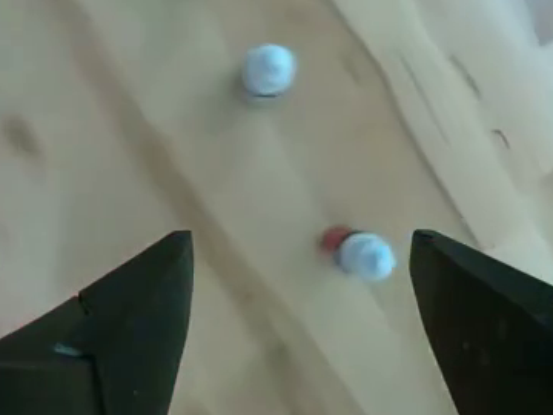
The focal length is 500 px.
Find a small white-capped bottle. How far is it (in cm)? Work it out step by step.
Location: (271, 59)
Edge pixels: (269, 45), (269, 97)
Size in the image = 97 - 45 = 52 px
Real size: about 2.0 cm
Depth = focal length * real size / size in the image = 500 * 2.0 / 52 = 19.2 cm
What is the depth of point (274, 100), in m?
0.23
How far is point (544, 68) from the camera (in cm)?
25.1
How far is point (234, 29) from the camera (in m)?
0.22
